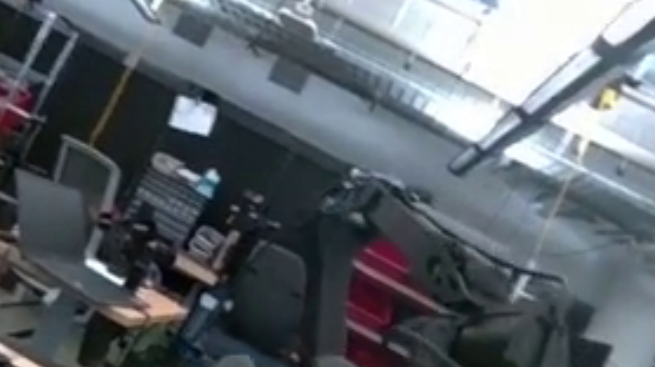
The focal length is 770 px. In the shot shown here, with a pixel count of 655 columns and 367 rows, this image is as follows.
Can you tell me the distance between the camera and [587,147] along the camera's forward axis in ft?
15.955

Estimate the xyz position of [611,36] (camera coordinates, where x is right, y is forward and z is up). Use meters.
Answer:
(1.038, 3.092, 0.537)

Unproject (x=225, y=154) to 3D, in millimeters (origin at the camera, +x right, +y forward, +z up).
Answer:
(-654, 4770, 178)

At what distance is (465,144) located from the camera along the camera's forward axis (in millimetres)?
4917

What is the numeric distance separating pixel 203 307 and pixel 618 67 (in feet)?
6.590

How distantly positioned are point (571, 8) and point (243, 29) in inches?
77.55

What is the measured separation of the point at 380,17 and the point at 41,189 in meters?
2.852

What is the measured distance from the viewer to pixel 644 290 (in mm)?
4846

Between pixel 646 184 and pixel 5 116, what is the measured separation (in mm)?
3757

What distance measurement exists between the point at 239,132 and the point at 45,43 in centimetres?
131.9

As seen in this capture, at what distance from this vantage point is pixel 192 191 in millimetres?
4645

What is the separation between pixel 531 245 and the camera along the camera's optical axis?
4892 millimetres

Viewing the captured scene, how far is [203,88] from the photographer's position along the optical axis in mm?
4876

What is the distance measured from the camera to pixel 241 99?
488.7 cm

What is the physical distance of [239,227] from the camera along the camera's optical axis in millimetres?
4659

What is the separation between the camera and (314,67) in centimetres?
494.8

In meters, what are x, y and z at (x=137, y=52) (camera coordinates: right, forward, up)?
(-1.225, 4.866, 0.832)
